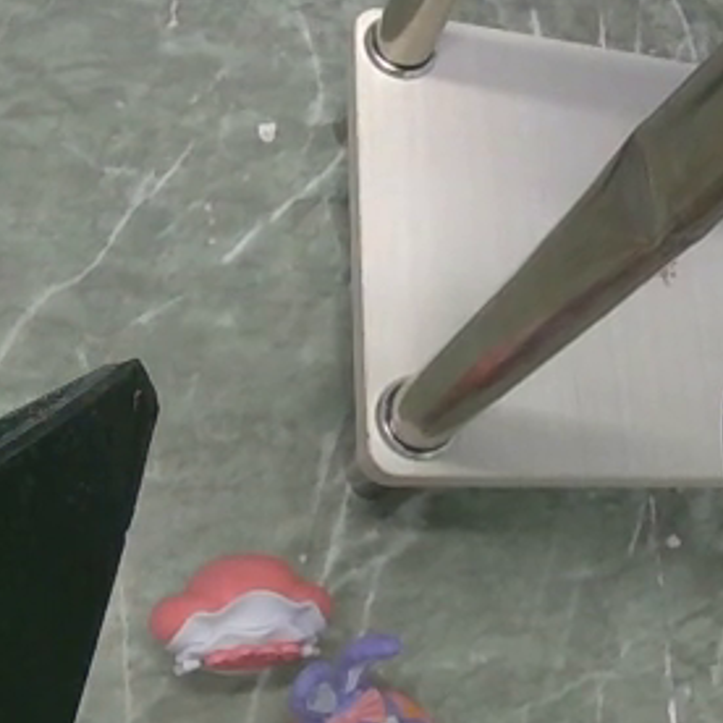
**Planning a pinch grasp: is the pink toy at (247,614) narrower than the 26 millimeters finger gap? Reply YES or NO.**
NO.

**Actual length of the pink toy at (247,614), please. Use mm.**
57 millimeters.

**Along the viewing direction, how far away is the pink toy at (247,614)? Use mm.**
324 millimeters.

